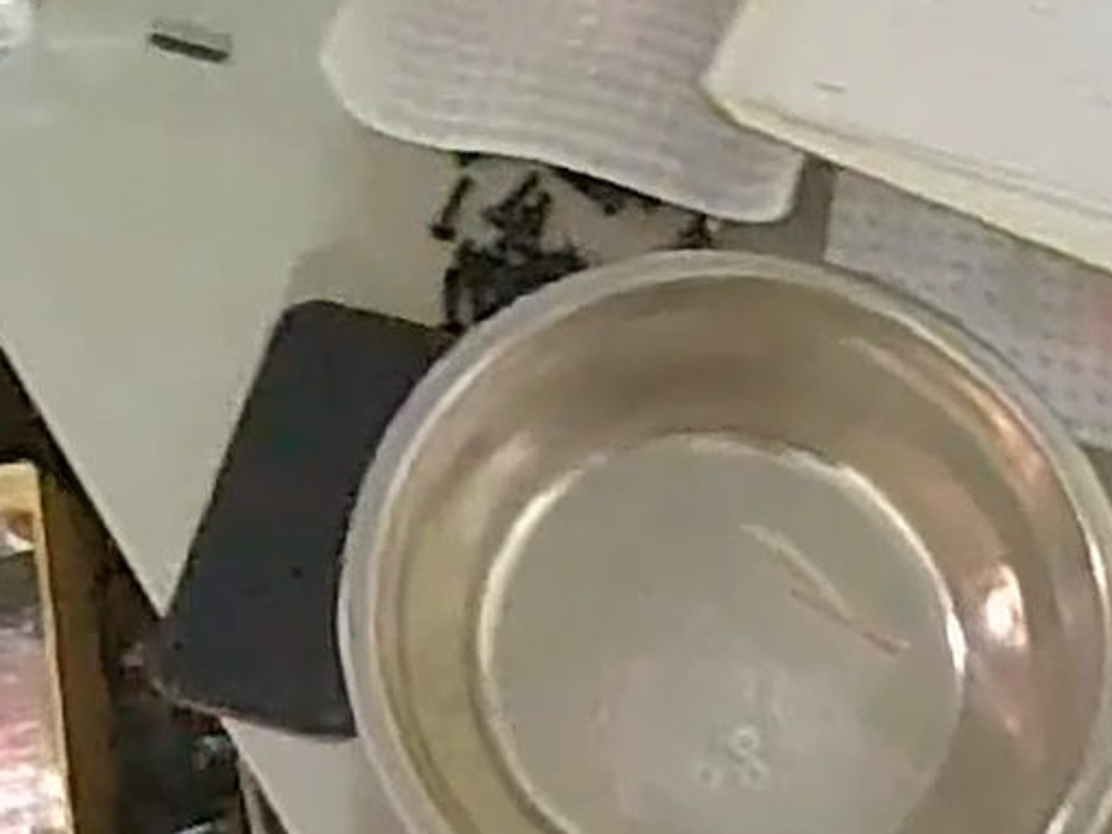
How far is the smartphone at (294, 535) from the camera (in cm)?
64.5
